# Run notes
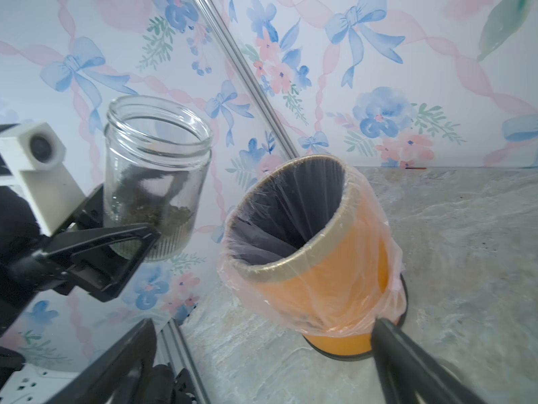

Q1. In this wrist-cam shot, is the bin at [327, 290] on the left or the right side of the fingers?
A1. right

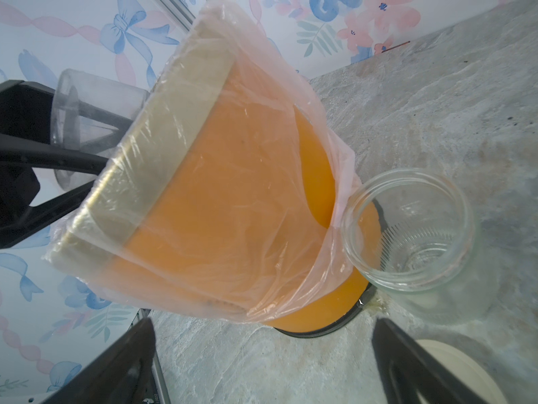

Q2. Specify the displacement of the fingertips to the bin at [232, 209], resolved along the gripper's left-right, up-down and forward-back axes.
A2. left 0.9 inches / up 0.9 inches / forward 2.3 inches

